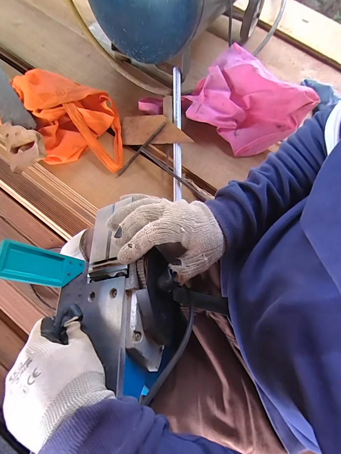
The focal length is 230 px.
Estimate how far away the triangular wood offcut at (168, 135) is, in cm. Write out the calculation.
Edges: (122, 143), (193, 140)
Real size ≈ 18.7 cm
Apparent size = √((193 − 122)² + (143 − 140)²) = 71 px
Depth = focal length × real size ÷ apparent size = 230 × 18.7 ÷ 71 = 60.6 cm
